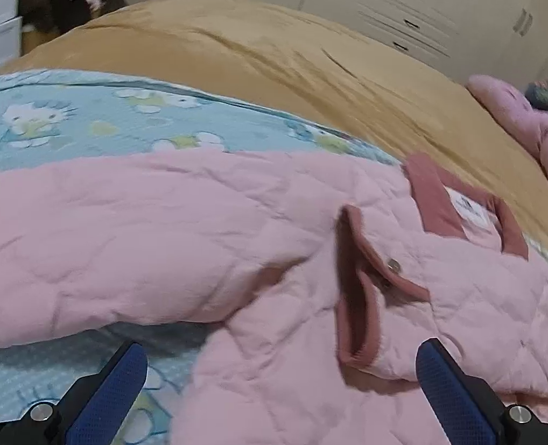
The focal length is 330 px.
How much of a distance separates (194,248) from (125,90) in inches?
12.70

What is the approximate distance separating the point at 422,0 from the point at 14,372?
8.733 ft

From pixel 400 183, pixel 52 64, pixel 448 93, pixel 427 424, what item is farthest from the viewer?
pixel 448 93

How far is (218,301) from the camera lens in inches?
7.63

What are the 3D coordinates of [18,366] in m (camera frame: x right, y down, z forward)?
(-0.167, 0.087, 0.152)

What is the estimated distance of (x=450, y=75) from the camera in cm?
215.1

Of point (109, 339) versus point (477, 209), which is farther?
point (477, 209)

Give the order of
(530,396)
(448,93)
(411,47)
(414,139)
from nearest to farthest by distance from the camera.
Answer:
(530,396) → (414,139) → (448,93) → (411,47)

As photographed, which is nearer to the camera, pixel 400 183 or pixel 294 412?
pixel 294 412

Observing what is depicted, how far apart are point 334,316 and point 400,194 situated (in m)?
0.19

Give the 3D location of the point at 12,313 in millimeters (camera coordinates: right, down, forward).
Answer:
(-152, 48, 142)

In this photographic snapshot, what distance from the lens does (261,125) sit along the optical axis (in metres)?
0.42

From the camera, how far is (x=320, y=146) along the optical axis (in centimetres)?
42.6

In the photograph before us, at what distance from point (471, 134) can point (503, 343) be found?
771 mm

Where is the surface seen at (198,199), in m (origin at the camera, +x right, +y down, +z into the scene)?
(-0.056, -0.017, 0.244)

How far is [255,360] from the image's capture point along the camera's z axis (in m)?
0.19

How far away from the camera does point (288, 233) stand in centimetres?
25.6

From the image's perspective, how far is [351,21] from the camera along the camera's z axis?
2.03m

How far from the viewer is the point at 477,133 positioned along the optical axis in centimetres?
84.9

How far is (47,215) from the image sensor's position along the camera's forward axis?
0.655 feet

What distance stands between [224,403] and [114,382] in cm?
9.6

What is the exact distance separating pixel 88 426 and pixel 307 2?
253.2 cm
